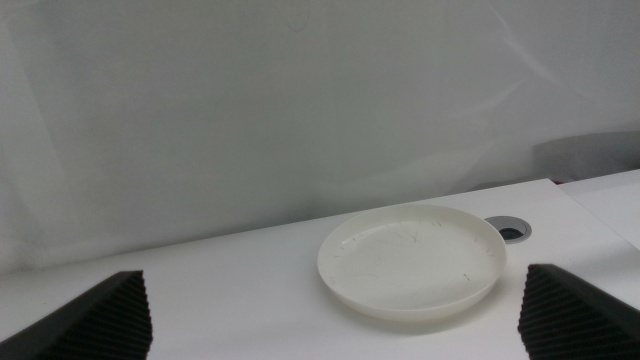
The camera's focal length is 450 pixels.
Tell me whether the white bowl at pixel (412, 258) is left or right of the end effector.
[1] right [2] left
[1]
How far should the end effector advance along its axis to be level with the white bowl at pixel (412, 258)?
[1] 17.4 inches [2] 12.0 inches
[2]
